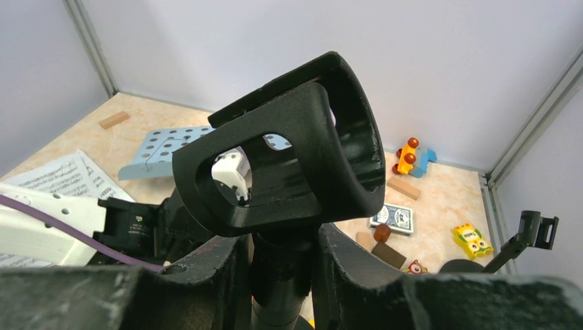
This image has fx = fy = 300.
**Let me know the depth of the spot at pixel (x=386, y=149). Use inches. No need to be exact. Answer in JSON.**
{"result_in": 33}

**Could you check which is nearer to the camera, the spot at pixel (x=174, y=43) or the spot at pixel (x=317, y=180)? Answer in JSON.**
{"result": "spot at pixel (x=317, y=180)"}

**How far off is the spot at pixel (x=436, y=85) from whoever took this picture? Use inches. No need to be exact. Answer in JSON.**
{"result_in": 27}

**Which one is deeper in the image, the spot at pixel (x=330, y=244) or the spot at pixel (x=64, y=178)? Answer in JSON.**
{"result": "spot at pixel (x=64, y=178)"}

**Camera-to-spot at pixel (x=456, y=222) range? Use inches. No need to be exact. Answer in JSON.**
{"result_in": 26}

